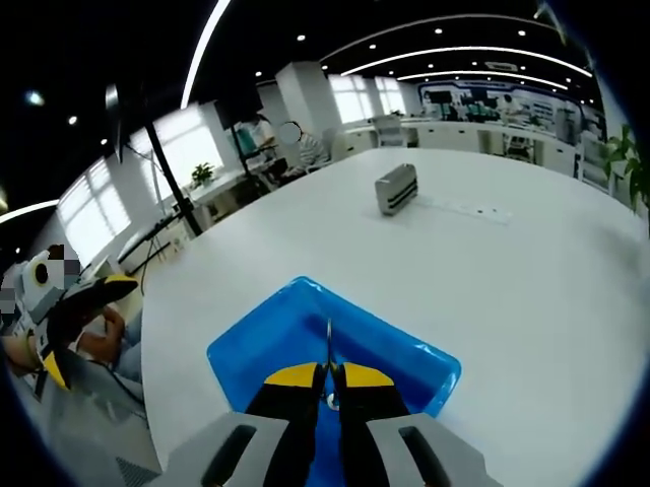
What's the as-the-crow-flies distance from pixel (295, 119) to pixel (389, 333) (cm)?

438.1

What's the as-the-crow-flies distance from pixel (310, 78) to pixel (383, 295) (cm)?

428.2

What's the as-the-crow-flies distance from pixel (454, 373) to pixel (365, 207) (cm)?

37.4

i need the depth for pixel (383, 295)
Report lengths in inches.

9.0

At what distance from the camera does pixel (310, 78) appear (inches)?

112.2

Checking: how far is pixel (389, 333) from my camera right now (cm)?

13.6

